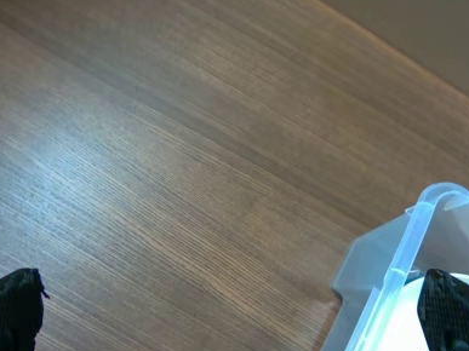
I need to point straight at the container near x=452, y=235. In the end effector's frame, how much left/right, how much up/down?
18.4 centimetres to the right and 13.7 centimetres down

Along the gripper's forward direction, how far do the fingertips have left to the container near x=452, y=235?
19.3 centimetres

